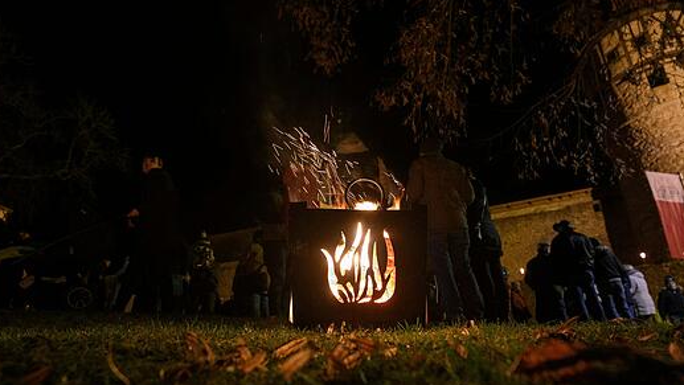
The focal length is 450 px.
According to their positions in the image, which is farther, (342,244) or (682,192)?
(682,192)

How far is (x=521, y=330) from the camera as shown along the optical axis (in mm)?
4500

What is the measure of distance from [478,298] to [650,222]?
69.1 ft

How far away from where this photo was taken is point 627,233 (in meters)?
24.8

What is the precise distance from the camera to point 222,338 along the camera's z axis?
383 cm

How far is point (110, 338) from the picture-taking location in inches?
143

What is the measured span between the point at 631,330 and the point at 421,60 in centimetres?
420

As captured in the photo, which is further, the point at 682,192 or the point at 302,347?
the point at 682,192

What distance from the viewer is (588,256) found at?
890 cm

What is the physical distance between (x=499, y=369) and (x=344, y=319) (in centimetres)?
274

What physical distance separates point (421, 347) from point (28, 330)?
4096 millimetres

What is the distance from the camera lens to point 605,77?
708 cm

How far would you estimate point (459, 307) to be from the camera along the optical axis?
606 centimetres

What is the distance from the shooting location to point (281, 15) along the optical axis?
262 inches

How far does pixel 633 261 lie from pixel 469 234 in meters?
21.9

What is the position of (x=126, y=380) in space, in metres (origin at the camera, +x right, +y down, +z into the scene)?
(-1.03, 0.90, 2.10)

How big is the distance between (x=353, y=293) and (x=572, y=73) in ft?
14.0

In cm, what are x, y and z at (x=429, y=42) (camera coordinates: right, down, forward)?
(121, -208, 644)

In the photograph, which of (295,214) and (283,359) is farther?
(295,214)

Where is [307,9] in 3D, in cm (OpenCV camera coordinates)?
(-50, -260, 649)

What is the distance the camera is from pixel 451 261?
638 centimetres

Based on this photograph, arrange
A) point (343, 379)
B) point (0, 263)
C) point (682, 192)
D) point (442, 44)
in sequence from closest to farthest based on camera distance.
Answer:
point (343, 379) < point (442, 44) < point (0, 263) < point (682, 192)

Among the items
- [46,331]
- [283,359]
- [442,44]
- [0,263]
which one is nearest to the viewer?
[283,359]
